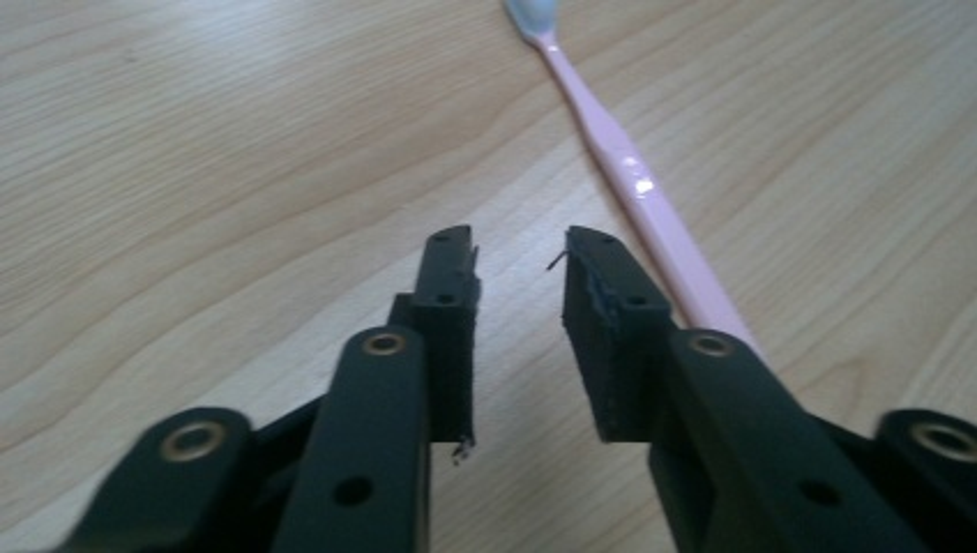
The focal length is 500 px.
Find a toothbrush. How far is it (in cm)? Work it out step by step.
Pixel: (627, 173)
Edge pixels: (613, 185), (647, 165)
Size in pixels = sqrt((647 - 613)^2 + (185 - 165)^2) = 39 px
True size: about 1.3 cm
Depth = focal length * true size / size in pixels = 500 * 1.3 / 39 = 16.7 cm
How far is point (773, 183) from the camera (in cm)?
16.6
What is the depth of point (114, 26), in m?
0.166
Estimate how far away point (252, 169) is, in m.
0.148
